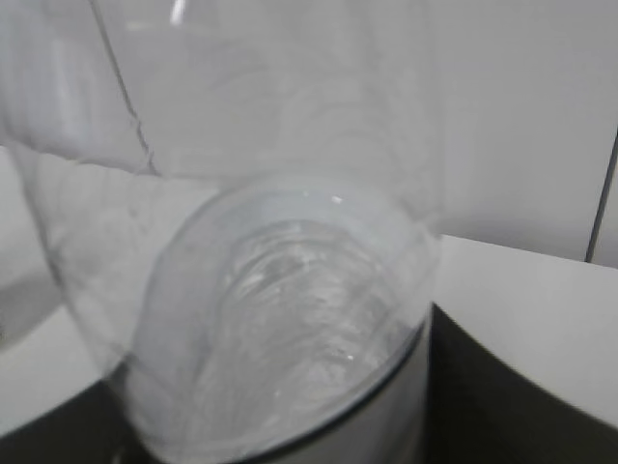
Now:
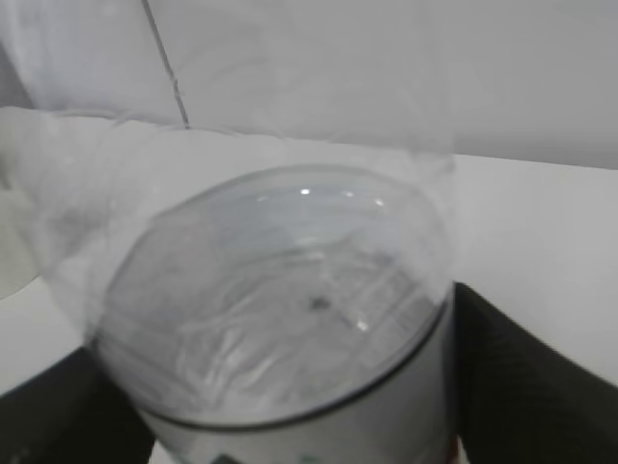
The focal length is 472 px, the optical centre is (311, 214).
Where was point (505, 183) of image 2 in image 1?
[447, 271]
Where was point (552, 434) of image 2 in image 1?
on the gripper
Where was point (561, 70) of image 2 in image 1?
[496, 172]
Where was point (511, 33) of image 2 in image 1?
[453, 137]
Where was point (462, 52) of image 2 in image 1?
[410, 147]
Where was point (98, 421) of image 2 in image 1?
on the gripper
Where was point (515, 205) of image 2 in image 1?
[454, 296]
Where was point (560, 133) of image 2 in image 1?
[496, 222]
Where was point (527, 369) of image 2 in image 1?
on the gripper
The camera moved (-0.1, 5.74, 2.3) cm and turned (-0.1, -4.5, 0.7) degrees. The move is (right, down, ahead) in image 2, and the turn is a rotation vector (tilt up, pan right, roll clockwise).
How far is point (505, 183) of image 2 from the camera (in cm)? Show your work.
Same point in image 1: (447, 271)
Lens distortion: small
Without the rotation = (447, 271) rotated by (0.1, 4.5, -0.7) degrees = (489, 270)
Parallax in y = 270 − 183 = 87 px
Pixels from centre = 270 − 214 = 56 px
Depth = (focal length × move down − pixels from centre × move ahead) ÷ parallax = (472 × 5.74 − 56 × 2.3) ÷ 87 = (2709.28 − 128.8) ÷ 87 = 2580.48 ÷ 87 = 29.7 cm
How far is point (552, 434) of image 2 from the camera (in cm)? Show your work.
Same point in image 1: it moves with the camera, so can't triangulate
Depth by eye ≈ 7.0 cm
